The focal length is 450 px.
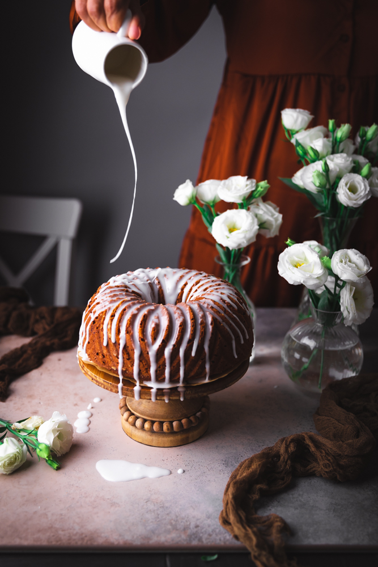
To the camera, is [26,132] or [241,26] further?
[26,132]

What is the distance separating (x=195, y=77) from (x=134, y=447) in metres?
1.75

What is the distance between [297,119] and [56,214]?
56.9 inches

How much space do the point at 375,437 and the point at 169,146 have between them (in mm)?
1657

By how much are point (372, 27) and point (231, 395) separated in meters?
1.18

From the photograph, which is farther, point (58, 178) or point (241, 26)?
point (58, 178)

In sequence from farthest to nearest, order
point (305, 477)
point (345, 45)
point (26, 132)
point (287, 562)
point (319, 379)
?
point (26, 132) → point (345, 45) → point (319, 379) → point (305, 477) → point (287, 562)

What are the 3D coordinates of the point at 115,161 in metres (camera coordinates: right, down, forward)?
(-0.36, -0.59, 2.22)

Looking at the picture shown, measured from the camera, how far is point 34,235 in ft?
7.66

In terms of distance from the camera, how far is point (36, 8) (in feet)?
6.56

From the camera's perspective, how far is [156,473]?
851 millimetres

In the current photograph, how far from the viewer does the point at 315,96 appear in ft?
4.85

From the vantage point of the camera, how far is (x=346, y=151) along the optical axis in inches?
43.1

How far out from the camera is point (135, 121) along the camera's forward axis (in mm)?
2160

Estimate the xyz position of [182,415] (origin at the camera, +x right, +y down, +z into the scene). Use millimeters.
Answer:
(-13, 268, 921)

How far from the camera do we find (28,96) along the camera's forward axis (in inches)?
83.4

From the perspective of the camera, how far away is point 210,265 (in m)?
1.63

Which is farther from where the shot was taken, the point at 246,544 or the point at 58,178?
the point at 58,178

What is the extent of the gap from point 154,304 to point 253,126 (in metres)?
0.94

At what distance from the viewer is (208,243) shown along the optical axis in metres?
1.60

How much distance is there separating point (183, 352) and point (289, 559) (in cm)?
36

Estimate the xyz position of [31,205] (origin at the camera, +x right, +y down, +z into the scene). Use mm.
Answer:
(-778, -385, 2244)

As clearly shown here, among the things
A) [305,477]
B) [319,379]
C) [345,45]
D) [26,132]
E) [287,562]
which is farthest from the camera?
[26,132]
